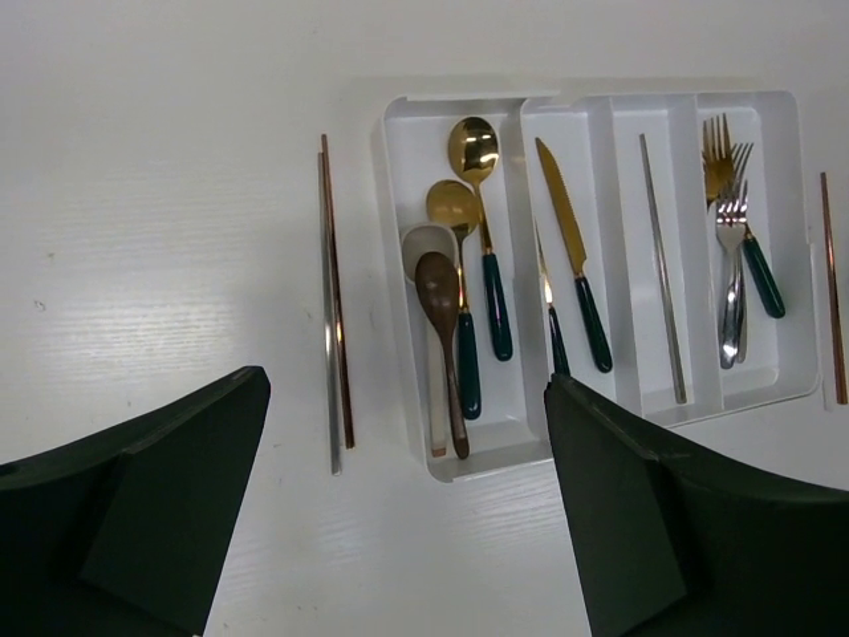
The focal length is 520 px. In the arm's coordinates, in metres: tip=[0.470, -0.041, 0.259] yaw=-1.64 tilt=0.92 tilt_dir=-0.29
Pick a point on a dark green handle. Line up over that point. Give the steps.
Dark green handle: at (496, 304)
Going straight down, the gripper lands at: (327, 348)
Error right in the picture ≈ 0.127 m
Error up in the picture ≈ 0.035 m
Picture right, in the arm's axes = (cos(yaw), sin(yaw)) = (cos(-1.64), sin(-1.64)) = (-0.069, -0.998)
Picture up, in the arm's axes = (-sin(yaw), cos(yaw)) = (0.998, -0.069)
Move = error right · picture right + error up · picture up = 0.127 · (-0.069, -0.998) + 0.035 · (0.998, -0.069) = (0.026, -0.129) m
New position = tip + move = (0.470, -0.041) + (0.026, -0.129) = (0.496, -0.170) m
Length of the move = √(0.026² + (-0.129)²) = 0.132 m
Lined up before moving (within 0.02 m)? 0.132 ≥ 0.02, so no
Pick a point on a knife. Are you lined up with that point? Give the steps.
Knife: at (597, 337)
Going straight down, the gripper lands at: (327, 348)
Error right in the picture ≈ 0.215 m
Error up in the picture ≈ 0.009 m
Picture right, in the arm's axes = (cos(yaw), sin(yaw)) = (cos(-1.64), sin(-1.64)) = (-0.069, -0.998)
Picture up, in the arm's axes = (-sin(yaw), cos(yaw)) = (0.998, -0.069)
Move = error right · picture right + error up · picture up = 0.215 · (-0.069, -0.998) + 0.009 · (0.998, -0.069) = (-0.006, -0.215) m
New position = tip + move = (0.470, -0.041) + (-0.006, -0.215) = (0.464, -0.256) m
Length of the move = √((-0.006)² + (-0.215)²) = 0.215 m
Lined up (within 0.02 m)? 0.215 ≥ 0.02, so no
